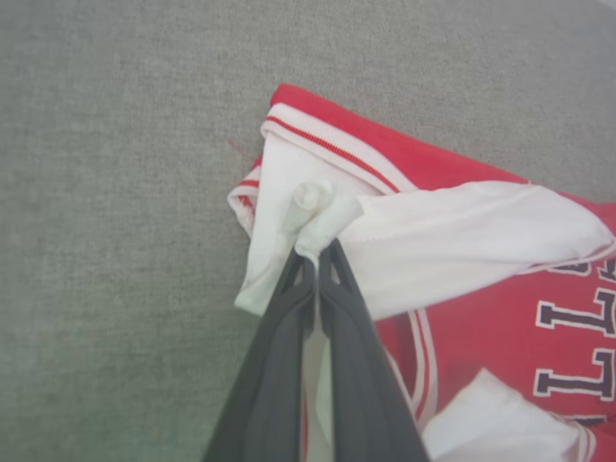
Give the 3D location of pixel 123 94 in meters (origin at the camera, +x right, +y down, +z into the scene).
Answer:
(-0.081, -0.060, 0.139)

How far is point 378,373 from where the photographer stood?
6.2cm

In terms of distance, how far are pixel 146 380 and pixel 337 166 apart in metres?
0.113

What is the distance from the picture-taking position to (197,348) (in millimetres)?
120

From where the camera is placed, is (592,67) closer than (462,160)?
No

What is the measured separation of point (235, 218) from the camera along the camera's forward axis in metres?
0.135

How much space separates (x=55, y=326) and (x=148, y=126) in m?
0.084

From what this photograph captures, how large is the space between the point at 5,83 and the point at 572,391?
30.1 cm

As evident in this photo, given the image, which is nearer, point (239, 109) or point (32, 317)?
point (32, 317)

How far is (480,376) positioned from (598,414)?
9.9 cm

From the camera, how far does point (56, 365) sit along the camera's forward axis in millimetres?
110

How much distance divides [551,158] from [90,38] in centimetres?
26.6

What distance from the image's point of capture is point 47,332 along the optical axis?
0.112 metres

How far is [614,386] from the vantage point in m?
0.161

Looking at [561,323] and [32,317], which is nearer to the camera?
[32,317]

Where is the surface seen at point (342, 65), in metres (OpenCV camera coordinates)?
(0.019, -0.093, 0.172)

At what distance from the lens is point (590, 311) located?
0.166m

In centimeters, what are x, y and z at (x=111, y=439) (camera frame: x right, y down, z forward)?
(-6.6, 7.0, 10.9)

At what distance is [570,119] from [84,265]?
30.0 cm

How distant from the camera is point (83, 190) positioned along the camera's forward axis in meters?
0.125

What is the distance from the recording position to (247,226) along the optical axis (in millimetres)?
133

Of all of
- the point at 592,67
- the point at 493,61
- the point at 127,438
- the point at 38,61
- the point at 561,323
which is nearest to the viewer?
the point at 127,438

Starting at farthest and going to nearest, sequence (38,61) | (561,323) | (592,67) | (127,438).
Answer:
(592,67) > (561,323) > (38,61) > (127,438)
